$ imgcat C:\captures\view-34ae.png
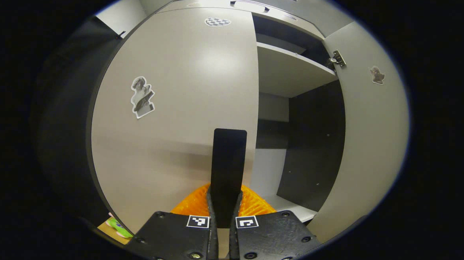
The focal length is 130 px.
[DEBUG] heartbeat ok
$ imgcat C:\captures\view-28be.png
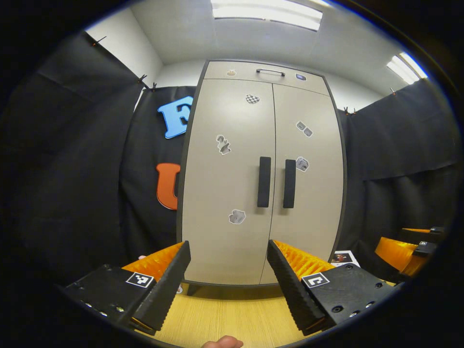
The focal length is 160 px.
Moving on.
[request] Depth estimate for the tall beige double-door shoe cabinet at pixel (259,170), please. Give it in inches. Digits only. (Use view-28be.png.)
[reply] 14
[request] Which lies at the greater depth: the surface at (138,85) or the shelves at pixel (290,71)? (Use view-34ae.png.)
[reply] shelves at pixel (290,71)
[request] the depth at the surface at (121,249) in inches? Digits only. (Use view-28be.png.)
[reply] 24
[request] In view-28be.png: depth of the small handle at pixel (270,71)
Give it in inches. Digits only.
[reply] 17
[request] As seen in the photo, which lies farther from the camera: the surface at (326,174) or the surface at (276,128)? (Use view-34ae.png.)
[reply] surface at (276,128)
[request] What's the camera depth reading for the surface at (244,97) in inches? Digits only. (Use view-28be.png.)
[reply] 16
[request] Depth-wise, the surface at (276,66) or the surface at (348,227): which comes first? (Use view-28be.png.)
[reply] surface at (276,66)
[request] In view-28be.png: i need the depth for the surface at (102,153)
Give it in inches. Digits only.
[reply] 21
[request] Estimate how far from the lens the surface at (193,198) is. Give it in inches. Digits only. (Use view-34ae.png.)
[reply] 4
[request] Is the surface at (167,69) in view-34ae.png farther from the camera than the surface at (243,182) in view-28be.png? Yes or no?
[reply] No
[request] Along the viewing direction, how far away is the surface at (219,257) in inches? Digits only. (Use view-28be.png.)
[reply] 15
